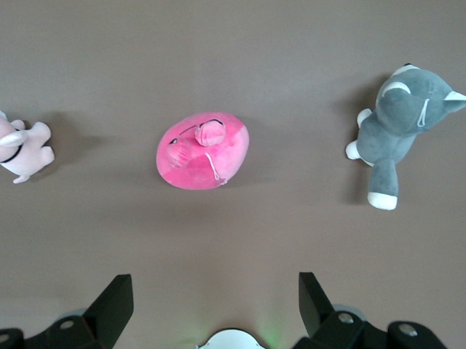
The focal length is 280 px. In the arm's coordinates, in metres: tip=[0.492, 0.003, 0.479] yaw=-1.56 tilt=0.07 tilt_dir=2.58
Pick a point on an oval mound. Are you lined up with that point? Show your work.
Oval mound: at (203, 151)
Going straight down, the gripper lands at: (234, 171)
Offset right in the picture ≈ -0.053 m
Offset up in the picture ≈ 0.044 m
Picture right, in the arm's axes = (cos(yaw), sin(yaw)) = (cos(-1.56), sin(-1.56)) = (0.011, -1.000)
Picture up, in the arm's axes = (-sin(yaw), cos(yaw)) = (1.000, 0.011)
Move = offset right * picture right + offset up * picture up = -0.053 * (0.011, -1.000) + 0.044 * (1.000, 0.011) = (0.043, 0.053) m
Target = tip + move = (0.492, 0.003) + (0.043, 0.053) = (0.535, 0.056) m
Length of the move = sqrt(0.043^2 + 0.053^2) = 0.068 m
Lined up (within 0.02 m)? 0.068 >= 0.02, so no
